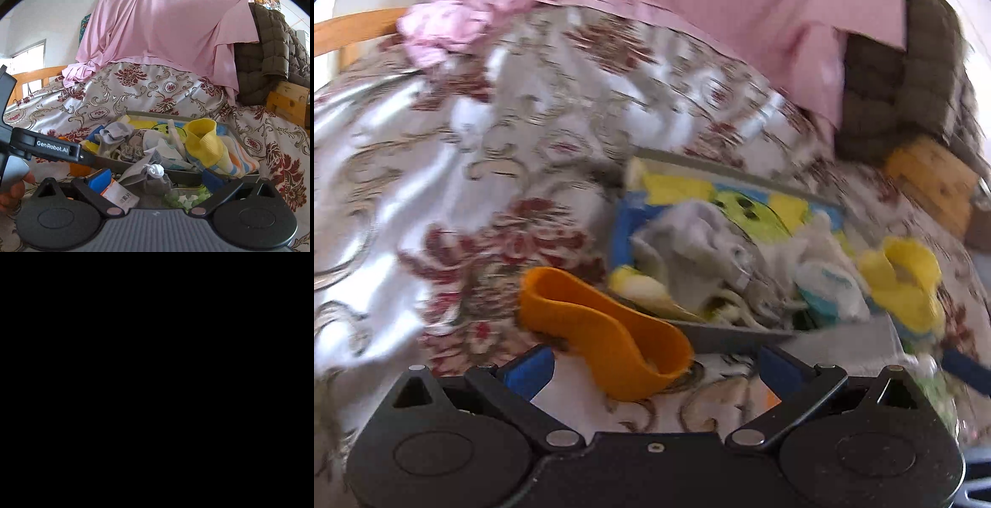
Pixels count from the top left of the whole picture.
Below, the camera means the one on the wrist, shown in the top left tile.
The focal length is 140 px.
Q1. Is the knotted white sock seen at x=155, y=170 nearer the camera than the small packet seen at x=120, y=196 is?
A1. yes

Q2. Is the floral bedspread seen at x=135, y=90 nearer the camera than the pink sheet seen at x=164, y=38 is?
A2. yes

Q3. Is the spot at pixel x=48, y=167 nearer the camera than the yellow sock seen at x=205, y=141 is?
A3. no

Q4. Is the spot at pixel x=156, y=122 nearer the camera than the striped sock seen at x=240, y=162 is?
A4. no

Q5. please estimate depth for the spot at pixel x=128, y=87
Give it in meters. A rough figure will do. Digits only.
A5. 0.56

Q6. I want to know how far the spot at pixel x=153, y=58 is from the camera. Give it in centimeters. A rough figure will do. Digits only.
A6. 69

